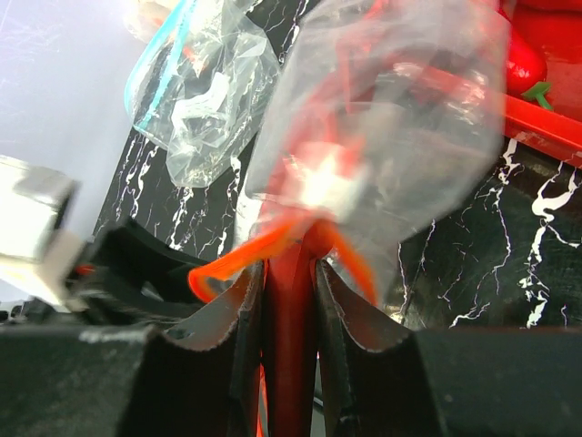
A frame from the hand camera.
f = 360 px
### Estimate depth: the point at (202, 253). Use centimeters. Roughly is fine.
The point at (202, 253) sits about 46 cm away.

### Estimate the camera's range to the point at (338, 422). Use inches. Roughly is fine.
3 in.

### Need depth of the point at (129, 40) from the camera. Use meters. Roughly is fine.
I'd say 0.68 m.

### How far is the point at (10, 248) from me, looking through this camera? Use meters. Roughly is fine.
0.19 m, roughly.

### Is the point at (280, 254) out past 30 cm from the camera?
No

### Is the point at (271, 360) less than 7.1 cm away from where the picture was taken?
No

